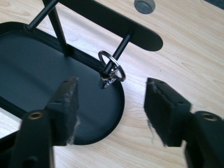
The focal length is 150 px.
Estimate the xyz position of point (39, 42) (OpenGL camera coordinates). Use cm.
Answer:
(-14.8, 8.5, -29.8)

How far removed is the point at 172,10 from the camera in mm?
364

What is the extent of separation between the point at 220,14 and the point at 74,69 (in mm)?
367

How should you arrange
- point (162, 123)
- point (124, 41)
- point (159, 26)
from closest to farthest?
point (162, 123) → point (124, 41) → point (159, 26)

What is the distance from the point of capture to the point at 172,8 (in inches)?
14.37

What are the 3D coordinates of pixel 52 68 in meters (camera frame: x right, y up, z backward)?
(-0.117, 0.031, -0.291)

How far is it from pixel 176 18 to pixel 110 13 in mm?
305

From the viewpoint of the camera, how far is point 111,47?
0.323 m

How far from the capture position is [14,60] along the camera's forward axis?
0.284 metres

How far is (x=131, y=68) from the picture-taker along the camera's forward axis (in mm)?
320

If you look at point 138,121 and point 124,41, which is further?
point 138,121

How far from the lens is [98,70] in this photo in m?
0.302

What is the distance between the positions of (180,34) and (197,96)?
143 millimetres

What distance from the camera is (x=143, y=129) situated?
29.8cm

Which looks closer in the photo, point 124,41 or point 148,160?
point 124,41

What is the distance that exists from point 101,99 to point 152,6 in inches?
9.69

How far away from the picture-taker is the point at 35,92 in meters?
0.278
